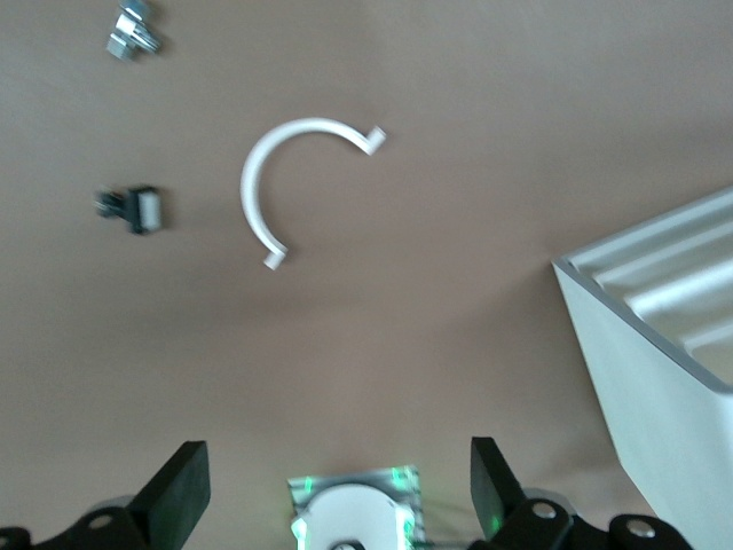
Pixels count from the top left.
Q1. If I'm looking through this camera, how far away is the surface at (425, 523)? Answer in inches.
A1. ~27.0 inches

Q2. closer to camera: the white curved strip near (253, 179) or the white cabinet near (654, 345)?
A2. the white cabinet

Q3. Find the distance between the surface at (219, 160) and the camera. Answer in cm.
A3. ~48.3 centimetres

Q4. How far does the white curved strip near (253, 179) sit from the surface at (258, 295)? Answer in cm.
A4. ~14.1 centimetres

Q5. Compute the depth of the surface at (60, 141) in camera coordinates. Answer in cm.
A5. ~47.1 centimetres

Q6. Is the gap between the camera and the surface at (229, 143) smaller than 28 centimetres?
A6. no

